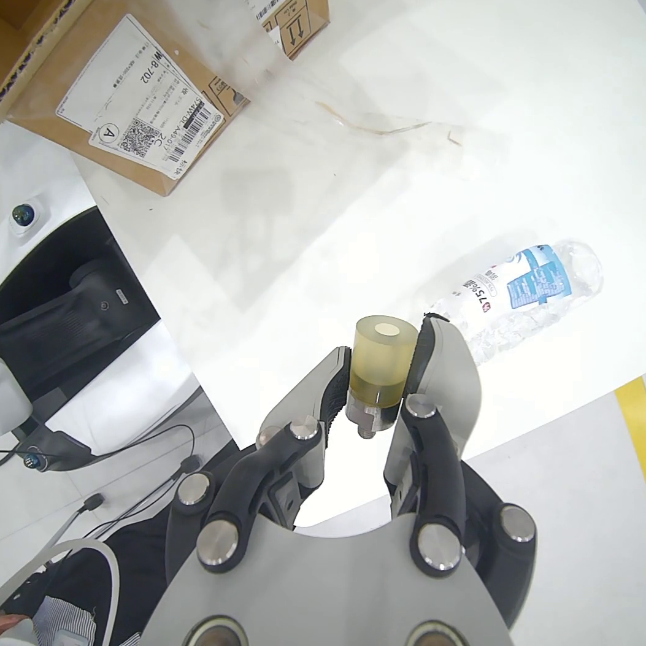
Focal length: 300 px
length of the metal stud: 0.048 m.
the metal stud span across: 0.021 m.
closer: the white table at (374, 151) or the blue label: The blue label.
